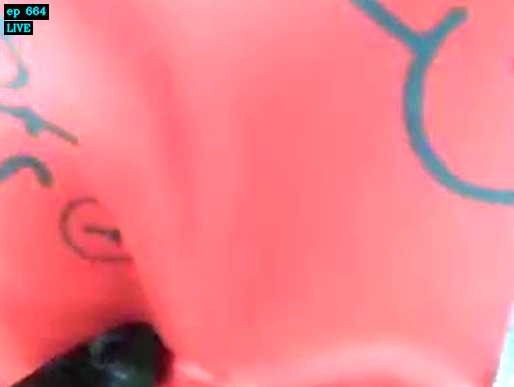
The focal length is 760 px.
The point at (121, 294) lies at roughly 12.3 cm from the camera.
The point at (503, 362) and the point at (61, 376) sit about 6.6 cm from each other.
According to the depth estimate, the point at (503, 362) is 11.8 cm from the camera.
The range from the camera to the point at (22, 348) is 12.4 cm.
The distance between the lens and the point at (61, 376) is 10.8 cm.
